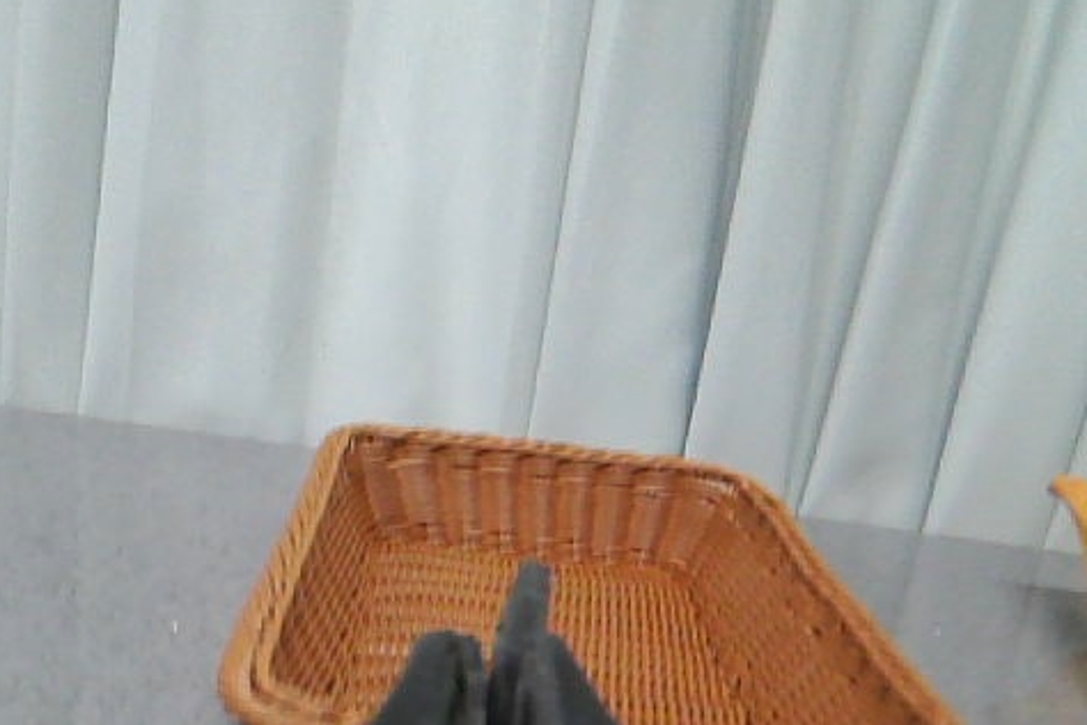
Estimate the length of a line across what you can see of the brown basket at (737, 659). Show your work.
Actual span ≈ 24.7 cm
Opposite edges: (259, 580), (958, 721)
Span in pixels = √((958 - 259)² + (721 - 580)²) = 713 px
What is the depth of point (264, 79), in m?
0.74
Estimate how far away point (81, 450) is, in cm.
73.1
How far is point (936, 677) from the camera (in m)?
0.59
